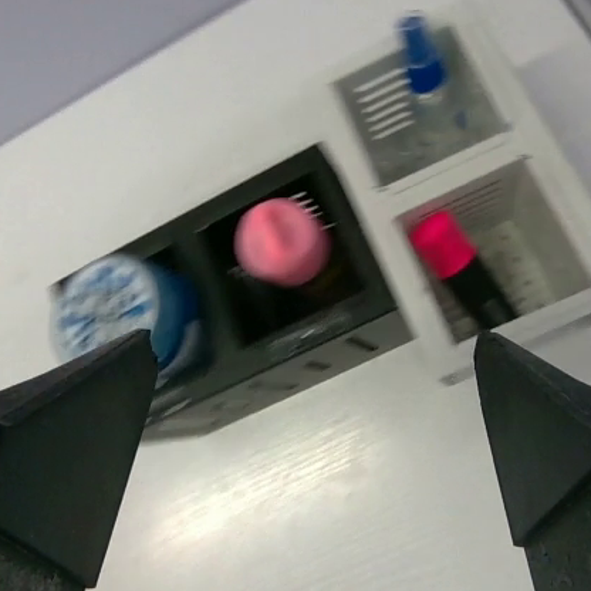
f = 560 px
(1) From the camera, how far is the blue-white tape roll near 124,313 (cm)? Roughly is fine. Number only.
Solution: 28
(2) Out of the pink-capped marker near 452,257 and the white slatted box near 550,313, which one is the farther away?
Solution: pink-capped marker
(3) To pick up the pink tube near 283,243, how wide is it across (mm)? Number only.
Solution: 50
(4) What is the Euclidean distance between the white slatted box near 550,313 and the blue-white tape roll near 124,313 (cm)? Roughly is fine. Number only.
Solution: 21
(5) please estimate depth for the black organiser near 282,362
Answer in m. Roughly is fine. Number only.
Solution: 0.29
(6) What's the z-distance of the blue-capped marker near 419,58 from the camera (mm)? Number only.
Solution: 302
